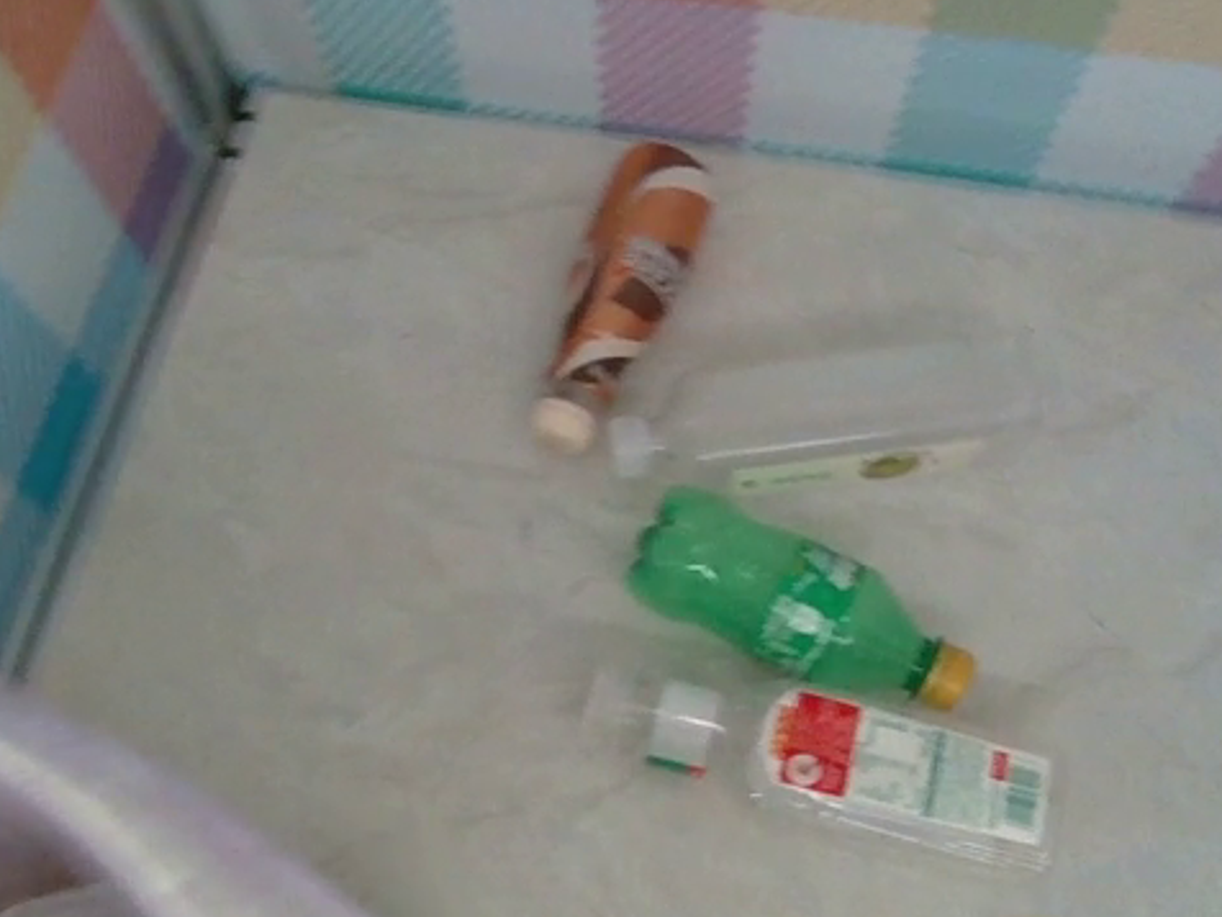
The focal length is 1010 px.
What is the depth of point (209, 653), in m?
0.503
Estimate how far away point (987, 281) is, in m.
0.564
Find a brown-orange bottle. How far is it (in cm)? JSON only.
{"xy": [650, 222], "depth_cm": 51.0}
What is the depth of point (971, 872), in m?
0.461
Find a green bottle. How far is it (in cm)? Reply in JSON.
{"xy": [809, 610], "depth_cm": 43.9}
